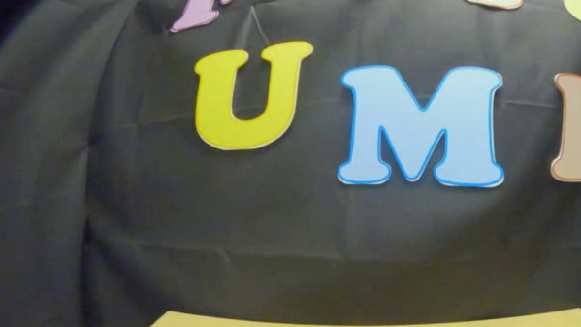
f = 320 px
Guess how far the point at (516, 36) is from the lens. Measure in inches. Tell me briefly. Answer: Maybe 25.4 in.
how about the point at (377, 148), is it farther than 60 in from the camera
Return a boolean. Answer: false
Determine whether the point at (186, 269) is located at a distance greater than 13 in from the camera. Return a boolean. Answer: true
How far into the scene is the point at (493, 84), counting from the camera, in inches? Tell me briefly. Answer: Maybe 25.4 in.
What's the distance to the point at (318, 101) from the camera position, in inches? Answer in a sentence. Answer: It's about 29.7 in away.
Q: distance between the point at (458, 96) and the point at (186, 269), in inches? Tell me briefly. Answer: About 34.3 in, straight-line.
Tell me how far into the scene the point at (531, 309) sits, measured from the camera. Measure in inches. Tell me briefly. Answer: 21.4 in.
